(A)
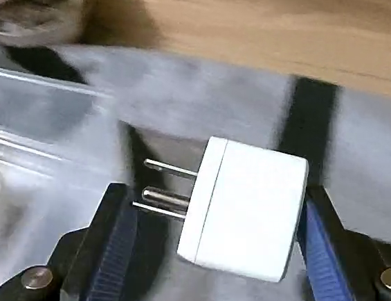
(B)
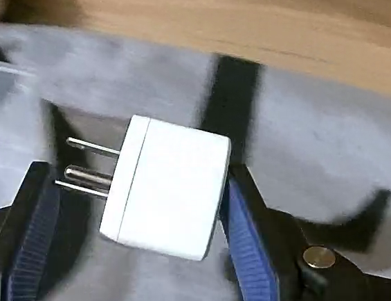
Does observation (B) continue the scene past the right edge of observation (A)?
Yes.
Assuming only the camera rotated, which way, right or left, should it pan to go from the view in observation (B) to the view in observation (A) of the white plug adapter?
Left.
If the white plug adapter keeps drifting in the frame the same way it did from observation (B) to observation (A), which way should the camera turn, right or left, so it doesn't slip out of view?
Right.
